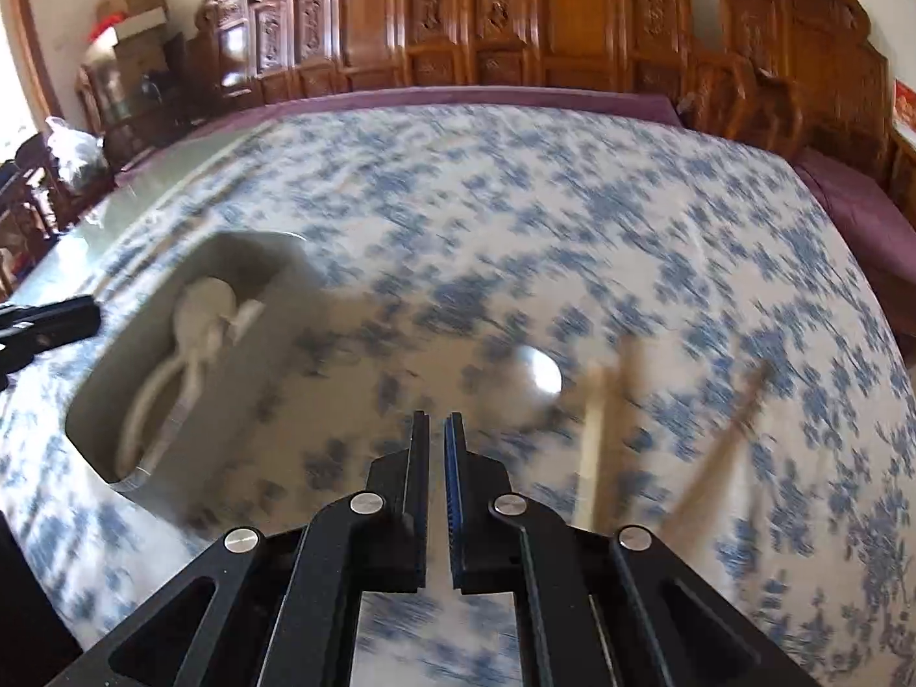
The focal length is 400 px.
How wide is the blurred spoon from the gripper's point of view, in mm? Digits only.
47
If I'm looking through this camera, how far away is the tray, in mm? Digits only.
222
